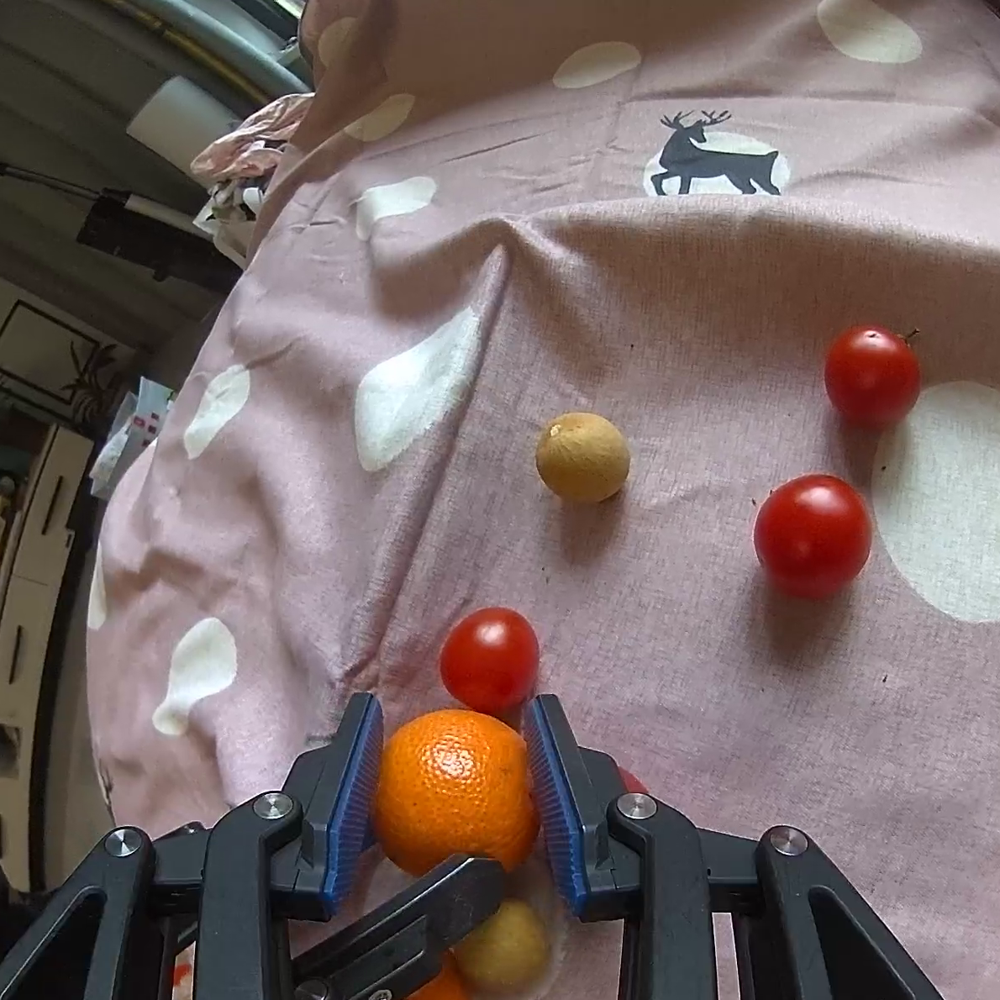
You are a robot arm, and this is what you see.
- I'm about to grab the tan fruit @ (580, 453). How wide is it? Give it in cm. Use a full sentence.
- The span of the tan fruit @ (580, 453) from edge to edge is 2.6 centimetres.
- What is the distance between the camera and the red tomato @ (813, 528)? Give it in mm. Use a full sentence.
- The estimated depth of the red tomato @ (813, 528) from the camera is 94 millimetres.
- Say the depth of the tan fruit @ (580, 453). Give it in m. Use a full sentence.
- Seen from the camera, the tan fruit @ (580, 453) lies at a depth of 0.134 metres.
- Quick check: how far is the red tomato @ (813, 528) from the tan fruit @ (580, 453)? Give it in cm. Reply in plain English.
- Straight-line distance, the red tomato @ (813, 528) to the tan fruit @ (580, 453): 6.4 centimetres.
